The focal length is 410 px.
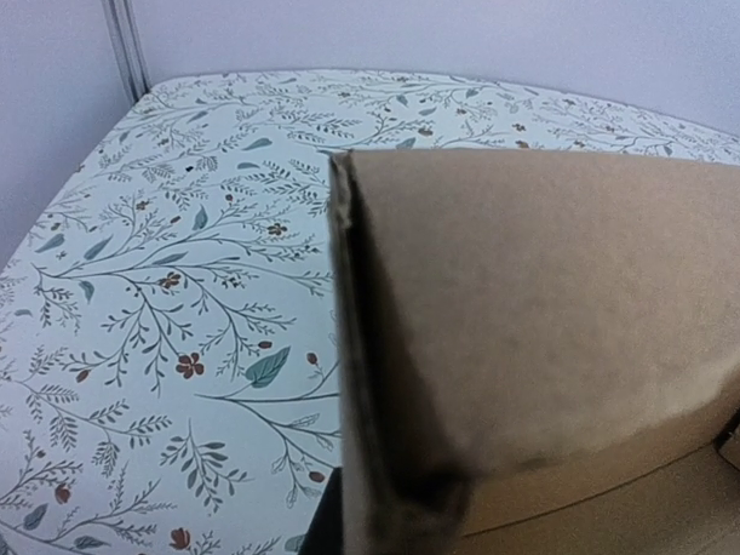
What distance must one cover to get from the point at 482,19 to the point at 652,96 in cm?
30.6

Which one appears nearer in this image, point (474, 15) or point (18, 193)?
point (18, 193)

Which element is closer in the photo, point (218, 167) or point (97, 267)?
point (97, 267)

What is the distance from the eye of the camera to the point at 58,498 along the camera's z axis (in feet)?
0.551

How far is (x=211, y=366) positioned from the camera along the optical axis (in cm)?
23.4

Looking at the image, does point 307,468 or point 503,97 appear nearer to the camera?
point 307,468

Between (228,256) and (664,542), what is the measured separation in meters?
0.340

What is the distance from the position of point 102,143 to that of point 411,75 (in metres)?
0.412

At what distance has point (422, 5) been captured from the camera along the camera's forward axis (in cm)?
45.8

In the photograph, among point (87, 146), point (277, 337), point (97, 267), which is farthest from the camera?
point (87, 146)

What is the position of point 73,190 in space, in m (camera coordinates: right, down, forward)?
(-0.311, -0.090, 0.350)

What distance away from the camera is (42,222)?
319 mm

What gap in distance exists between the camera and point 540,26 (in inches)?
18.11

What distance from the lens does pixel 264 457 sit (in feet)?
0.658

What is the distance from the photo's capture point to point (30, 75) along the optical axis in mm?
318

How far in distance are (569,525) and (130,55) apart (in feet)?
2.360

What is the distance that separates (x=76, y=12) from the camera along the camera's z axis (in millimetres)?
364

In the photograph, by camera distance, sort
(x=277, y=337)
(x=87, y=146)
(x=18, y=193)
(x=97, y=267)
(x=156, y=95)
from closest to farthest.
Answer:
1. (x=277, y=337)
2. (x=97, y=267)
3. (x=18, y=193)
4. (x=87, y=146)
5. (x=156, y=95)

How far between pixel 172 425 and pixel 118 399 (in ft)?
0.143

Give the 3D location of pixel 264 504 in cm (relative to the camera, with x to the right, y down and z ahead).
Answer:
(-5.3, 11.5, 18.4)

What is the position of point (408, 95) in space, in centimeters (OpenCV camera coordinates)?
(4.9, -22.5, 47.7)

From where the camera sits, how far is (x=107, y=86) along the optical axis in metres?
0.469

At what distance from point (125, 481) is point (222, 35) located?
557 mm
